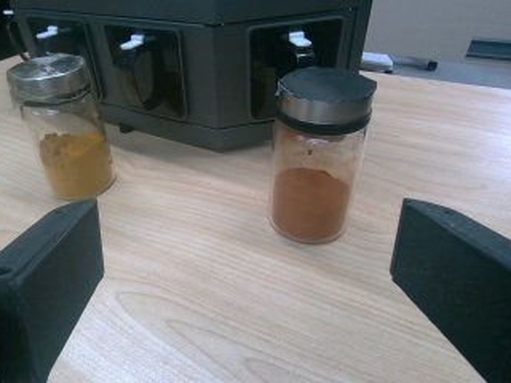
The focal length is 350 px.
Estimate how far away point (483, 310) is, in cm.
7.0
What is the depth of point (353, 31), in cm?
31.9
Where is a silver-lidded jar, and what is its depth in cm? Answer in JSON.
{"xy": [323, 115], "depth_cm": 20.7}
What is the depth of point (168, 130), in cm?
39.1
